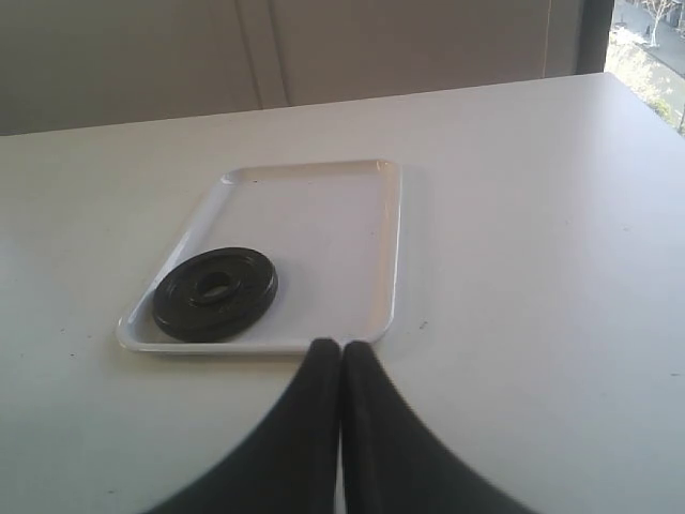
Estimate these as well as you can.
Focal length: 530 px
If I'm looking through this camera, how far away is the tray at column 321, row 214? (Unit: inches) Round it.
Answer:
I'd estimate 19 in.
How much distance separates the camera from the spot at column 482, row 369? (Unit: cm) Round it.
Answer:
Approximately 31 cm.
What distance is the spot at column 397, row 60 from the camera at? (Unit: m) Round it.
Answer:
The camera is 0.77 m from the spot at column 397, row 60.
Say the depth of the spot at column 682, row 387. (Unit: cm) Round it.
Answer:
It's roughly 28 cm from the lens.
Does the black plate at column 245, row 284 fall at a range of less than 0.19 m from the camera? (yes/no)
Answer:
No
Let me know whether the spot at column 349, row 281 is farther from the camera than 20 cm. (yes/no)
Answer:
Yes
